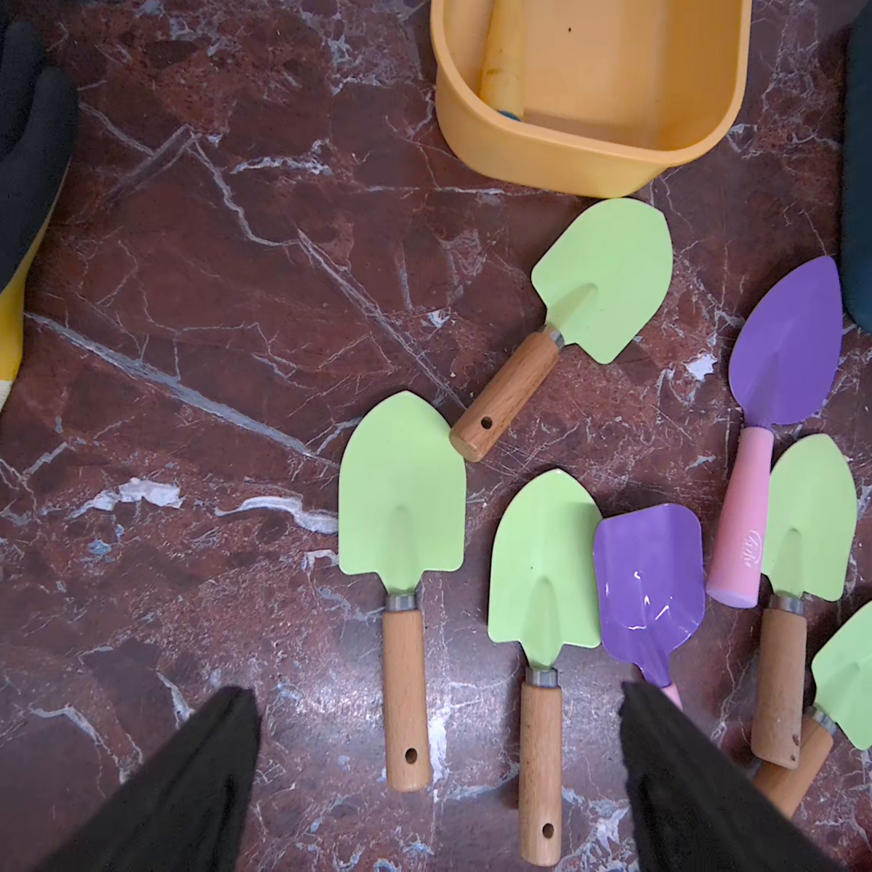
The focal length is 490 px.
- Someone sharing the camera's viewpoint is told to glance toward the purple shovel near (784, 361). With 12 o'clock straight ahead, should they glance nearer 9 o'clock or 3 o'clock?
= 3 o'clock
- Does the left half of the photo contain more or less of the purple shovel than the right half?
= less
